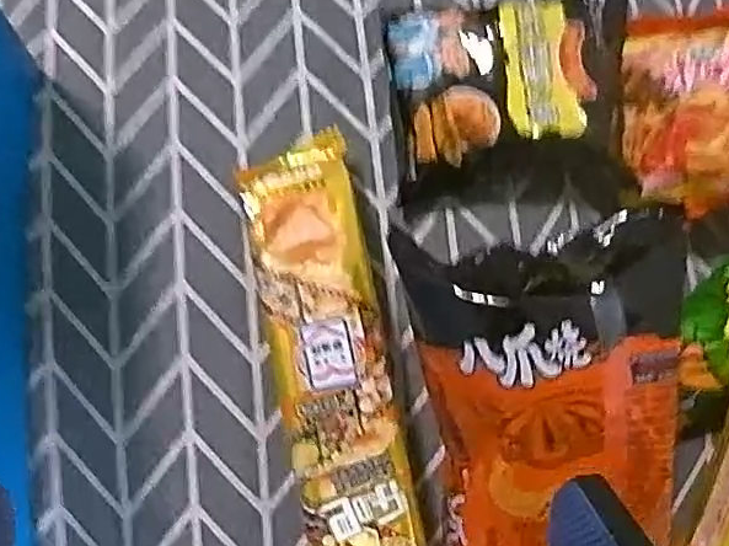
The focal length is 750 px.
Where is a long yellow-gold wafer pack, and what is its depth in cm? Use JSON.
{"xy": [349, 429], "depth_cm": 24.7}
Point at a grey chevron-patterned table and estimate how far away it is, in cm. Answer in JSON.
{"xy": [156, 233], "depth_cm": 28.8}
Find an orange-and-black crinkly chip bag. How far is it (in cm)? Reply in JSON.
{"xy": [540, 429], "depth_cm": 20.6}
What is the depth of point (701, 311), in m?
0.25
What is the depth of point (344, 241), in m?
0.26
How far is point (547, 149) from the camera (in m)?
0.27
